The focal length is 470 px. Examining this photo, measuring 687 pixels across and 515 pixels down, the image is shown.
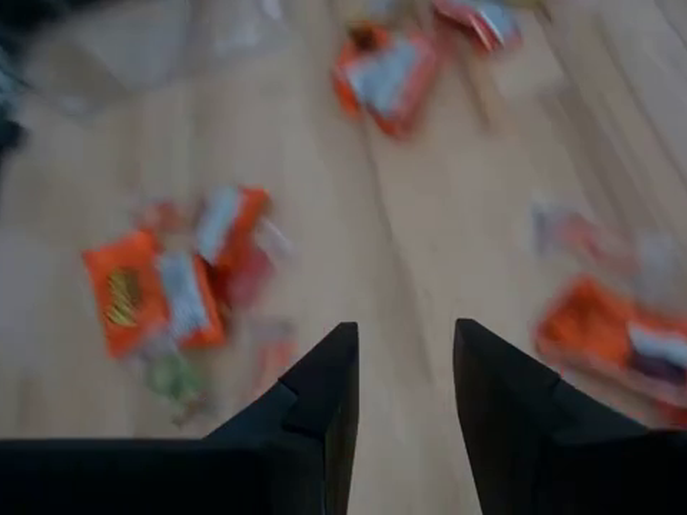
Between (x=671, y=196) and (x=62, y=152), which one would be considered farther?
(x=62, y=152)

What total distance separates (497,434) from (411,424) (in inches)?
6.99

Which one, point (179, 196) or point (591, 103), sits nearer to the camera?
point (591, 103)

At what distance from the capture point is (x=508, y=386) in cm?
7.1

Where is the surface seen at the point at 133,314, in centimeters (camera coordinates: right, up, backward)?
(-13.6, -3.7, -30.3)

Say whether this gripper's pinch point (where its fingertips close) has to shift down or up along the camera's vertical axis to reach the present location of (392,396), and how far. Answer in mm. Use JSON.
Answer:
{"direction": "down", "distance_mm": 56}

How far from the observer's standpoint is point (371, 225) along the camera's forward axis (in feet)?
0.976

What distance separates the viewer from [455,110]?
0.315 meters

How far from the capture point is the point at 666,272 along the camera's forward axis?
0.236 m

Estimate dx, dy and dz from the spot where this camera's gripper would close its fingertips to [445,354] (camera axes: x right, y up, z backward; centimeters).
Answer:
(4.3, -3.3, -14.2)

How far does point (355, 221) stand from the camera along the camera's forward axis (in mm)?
302

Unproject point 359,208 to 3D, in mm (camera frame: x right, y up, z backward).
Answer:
(11, 32, -305)

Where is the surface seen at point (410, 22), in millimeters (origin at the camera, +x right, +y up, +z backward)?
(51, 181, -356)

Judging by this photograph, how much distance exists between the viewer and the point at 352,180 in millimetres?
315

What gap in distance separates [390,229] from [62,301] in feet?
0.817

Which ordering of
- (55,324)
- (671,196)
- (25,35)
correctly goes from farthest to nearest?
(25,35)
(55,324)
(671,196)

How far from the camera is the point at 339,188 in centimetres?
31.6

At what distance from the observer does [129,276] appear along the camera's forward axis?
12.45 inches

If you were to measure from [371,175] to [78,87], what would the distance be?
320mm

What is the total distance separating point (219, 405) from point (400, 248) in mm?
142

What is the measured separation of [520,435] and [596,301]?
18.9cm

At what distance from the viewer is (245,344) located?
0.286m

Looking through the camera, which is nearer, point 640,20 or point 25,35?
point 640,20

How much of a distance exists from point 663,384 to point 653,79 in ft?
0.634

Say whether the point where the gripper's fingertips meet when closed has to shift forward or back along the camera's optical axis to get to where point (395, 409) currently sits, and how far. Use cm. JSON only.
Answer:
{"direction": "forward", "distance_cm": 13.8}

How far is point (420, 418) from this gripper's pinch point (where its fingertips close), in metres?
0.150

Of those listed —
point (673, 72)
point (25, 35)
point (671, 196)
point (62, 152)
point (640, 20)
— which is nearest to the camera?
point (671, 196)
